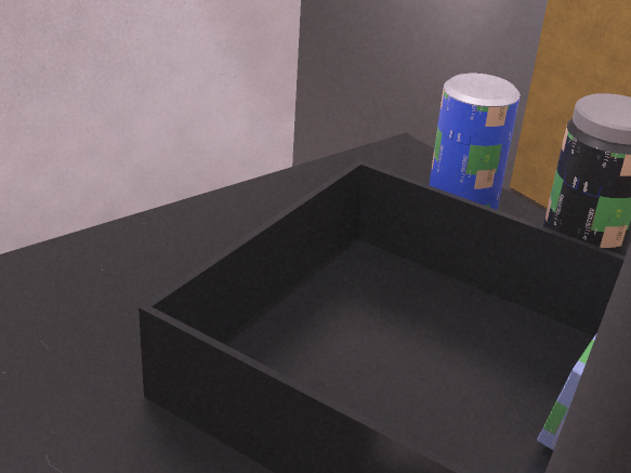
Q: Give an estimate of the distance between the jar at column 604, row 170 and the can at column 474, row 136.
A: Somewhere around 12.4 centimeters.
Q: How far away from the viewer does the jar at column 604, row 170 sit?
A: 66.9 centimeters from the camera.
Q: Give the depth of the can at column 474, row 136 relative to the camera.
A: About 75.4 centimeters.
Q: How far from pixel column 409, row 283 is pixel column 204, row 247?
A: 17.6 centimeters
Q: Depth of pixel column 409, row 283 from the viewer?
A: Maybe 71.4 centimeters.
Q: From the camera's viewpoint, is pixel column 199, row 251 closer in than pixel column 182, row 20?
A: Yes.
